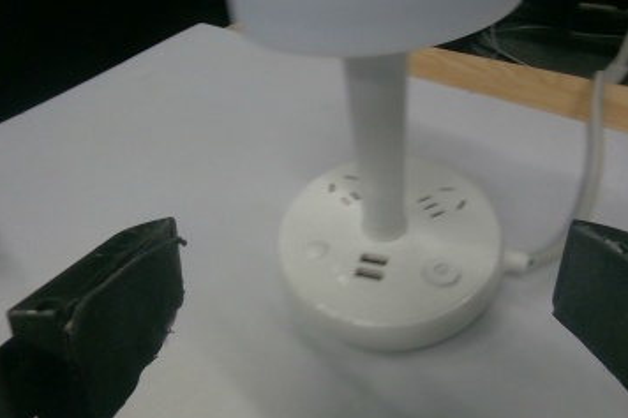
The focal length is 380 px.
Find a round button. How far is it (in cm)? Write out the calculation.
Location: (441, 272)
Edge pixels: (422, 271), (461, 271)
Span in the image = 461 - 422 = 39 px
Actual span ≈ 1.7 cm
Distance from the camera = focal length · actual span / span in the image = 380 · 1.7 / 39 = 16.6 cm
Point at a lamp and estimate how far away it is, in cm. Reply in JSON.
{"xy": [392, 233], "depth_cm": 19.0}
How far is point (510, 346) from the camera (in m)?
0.18
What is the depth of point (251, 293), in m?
0.22
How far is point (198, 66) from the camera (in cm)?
43.8
